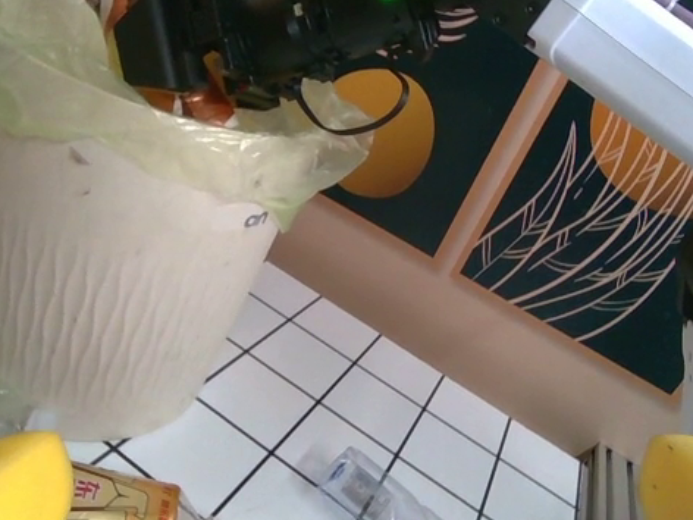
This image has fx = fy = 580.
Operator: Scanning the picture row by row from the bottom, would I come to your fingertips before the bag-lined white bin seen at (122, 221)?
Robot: yes
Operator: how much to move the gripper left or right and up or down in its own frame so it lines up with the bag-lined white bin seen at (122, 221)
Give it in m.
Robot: 0.146 m left, then 0.075 m down
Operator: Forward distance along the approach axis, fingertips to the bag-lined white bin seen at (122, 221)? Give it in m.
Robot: ~0.270 m
